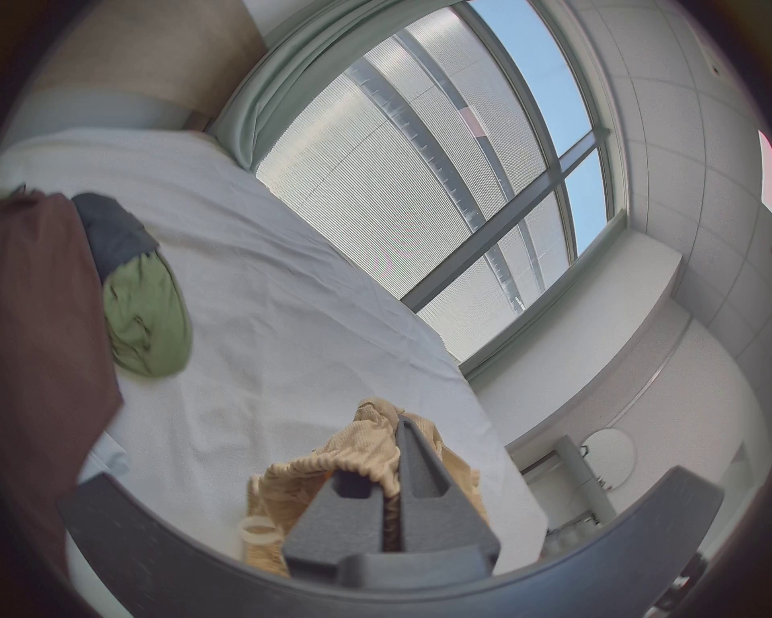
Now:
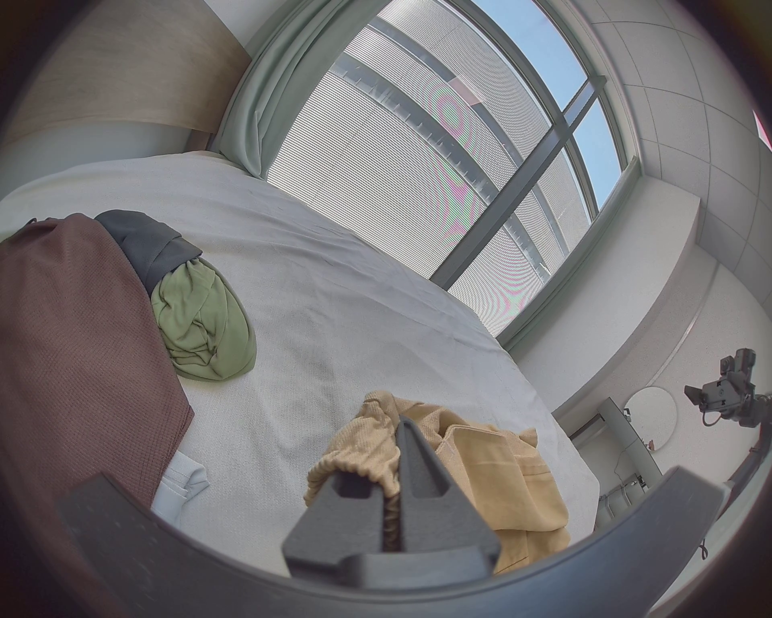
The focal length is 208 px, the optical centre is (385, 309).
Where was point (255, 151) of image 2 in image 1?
[249, 143]
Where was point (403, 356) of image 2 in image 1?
[345, 377]
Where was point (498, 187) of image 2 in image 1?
[486, 218]
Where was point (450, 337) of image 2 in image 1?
[405, 362]
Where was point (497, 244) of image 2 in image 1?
[475, 274]
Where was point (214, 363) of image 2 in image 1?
[147, 360]
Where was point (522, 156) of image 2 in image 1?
[515, 193]
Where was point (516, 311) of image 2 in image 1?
[484, 341]
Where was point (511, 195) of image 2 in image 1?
[496, 227]
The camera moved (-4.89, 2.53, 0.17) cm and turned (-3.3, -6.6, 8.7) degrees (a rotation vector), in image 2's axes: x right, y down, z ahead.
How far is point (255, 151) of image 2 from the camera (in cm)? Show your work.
In image 1: (249, 143)
Lens distortion: too large to triangulate
Estimated depth ≈ 67.1 cm
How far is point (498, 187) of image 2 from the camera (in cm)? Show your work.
In image 1: (486, 218)
Lens distortion: too large to triangulate
Estimated depth ≈ 121.7 cm
